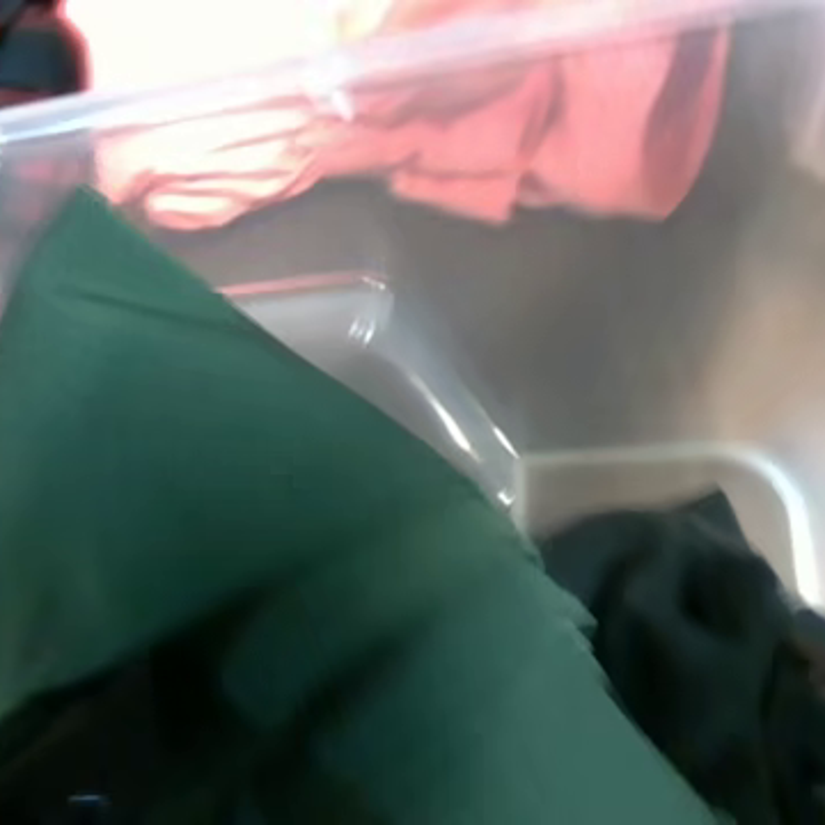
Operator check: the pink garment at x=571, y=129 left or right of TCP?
right

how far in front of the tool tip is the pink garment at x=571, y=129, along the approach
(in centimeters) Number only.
15.7

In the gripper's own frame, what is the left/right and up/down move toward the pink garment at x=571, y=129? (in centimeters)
right 3.6 and up 5.2

